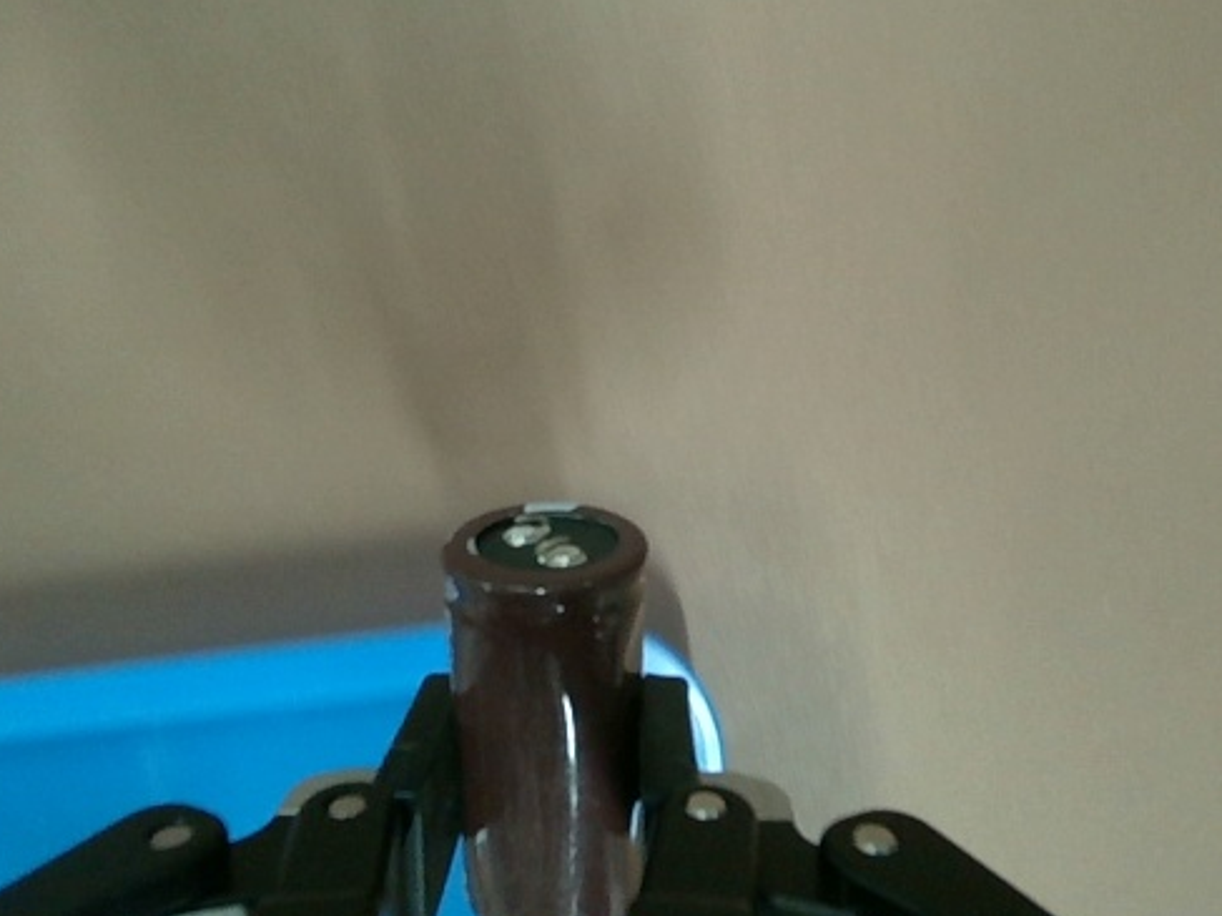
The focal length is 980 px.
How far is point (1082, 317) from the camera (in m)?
0.23
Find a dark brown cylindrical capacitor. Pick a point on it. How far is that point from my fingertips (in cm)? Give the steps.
Where the fingertips would meet: at (551, 767), depth ~ 16.4 cm
Dark brown cylindrical capacitor: at (548, 721), depth ~ 13.5 cm
Ahead = object depth - fingertip depth = 13.5 - 16.4 = -2.9 cm
Right of the fingertips ~ 0.1 cm
Down from the fingertips ~ -1.7 cm
Distance = sqrt(ahead**2 + right**2 + down**2) = sqrt((-2.9)**2 + 0.1**2 + (-1.7)**2) = 3.4 cm
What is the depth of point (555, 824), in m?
0.14
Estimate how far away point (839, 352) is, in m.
0.24
